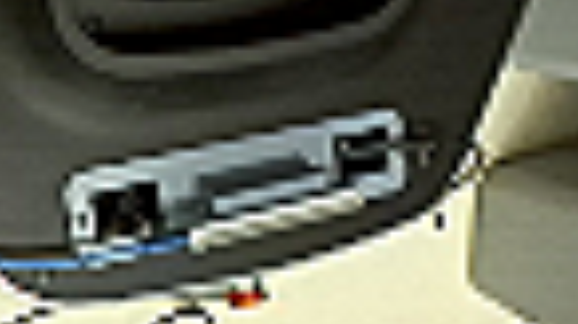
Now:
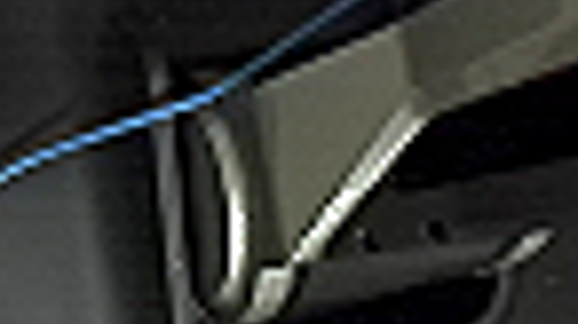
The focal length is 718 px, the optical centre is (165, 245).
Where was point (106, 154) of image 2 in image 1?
out of view
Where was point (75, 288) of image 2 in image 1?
out of view
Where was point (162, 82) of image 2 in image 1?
out of view
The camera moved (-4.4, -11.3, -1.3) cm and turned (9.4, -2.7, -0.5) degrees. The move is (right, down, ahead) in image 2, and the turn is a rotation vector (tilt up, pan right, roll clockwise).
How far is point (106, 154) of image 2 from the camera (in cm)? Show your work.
Same point in image 1: out of view, so can't triangulate
Depth by eye ≈ 36.4 cm
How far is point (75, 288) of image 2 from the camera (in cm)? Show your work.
Same point in image 1: out of view, so can't triangulate
Depth by eye ≈ 37.5 cm
